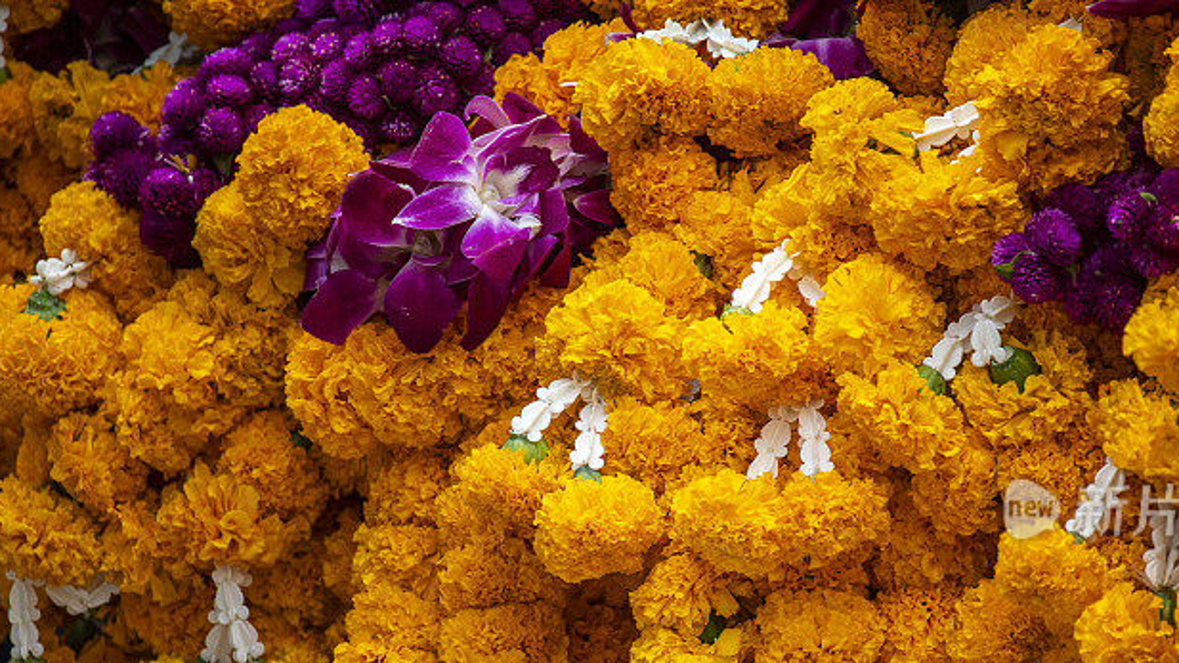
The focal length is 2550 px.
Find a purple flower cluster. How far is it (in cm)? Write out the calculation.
Pixel: (459, 224)
Endpoints: (302, 320), (593, 144)
Span in the image = √((593 - 302)² + (320 - 144)²) = 340 px
True span ≈ 12.7 cm
Distance = focal length × true span / span in the image = 2550 × 12.7 / 340 = 95.2 cm
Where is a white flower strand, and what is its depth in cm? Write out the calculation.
Pixel: (704, 37)
Endpoints: (637, 33), (757, 46)
Span in the image = √((757 - 637)² + (46 - 33)²) = 121 px
True span ≈ 4.5 cm
Distance = focal length × true span / span in the image = 2550 × 4.5 / 121 = 94.8 cm
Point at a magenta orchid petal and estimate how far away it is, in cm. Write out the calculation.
Pixel: (419, 306)
Endpoints: (417, 260), (421, 352)
Span in the image = √((421 - 417)² + (352 - 260)²) = 92 px
True span ≈ 3.4 cm
Distance = focal length × true span / span in the image = 2550 × 3.4 / 92 = 94.2 cm
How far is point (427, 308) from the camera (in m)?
0.946
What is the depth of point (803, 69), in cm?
92.3
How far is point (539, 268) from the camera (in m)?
0.959
